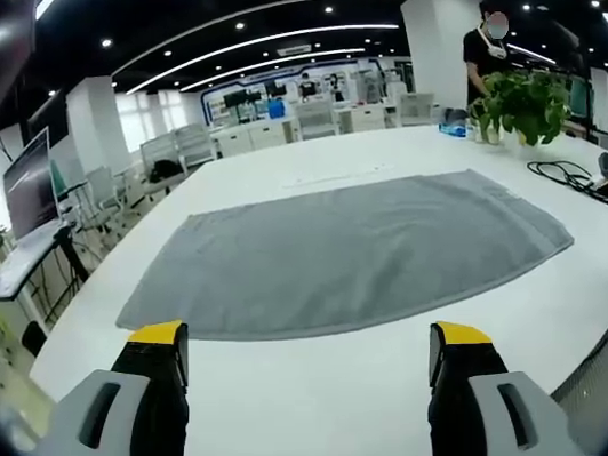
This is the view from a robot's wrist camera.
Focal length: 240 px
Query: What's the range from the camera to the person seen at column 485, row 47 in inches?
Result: 35.3 inches.
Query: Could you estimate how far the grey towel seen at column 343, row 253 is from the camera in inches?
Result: 12.9 inches.
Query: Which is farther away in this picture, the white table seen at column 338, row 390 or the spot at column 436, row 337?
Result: The white table seen at column 338, row 390.
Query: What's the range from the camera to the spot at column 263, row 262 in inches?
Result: 13.5 inches.
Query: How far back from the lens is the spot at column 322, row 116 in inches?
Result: 101.2 inches.
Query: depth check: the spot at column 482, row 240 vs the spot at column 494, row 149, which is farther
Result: The spot at column 494, row 149.
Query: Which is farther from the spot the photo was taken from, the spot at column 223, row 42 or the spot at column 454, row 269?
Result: The spot at column 223, row 42.
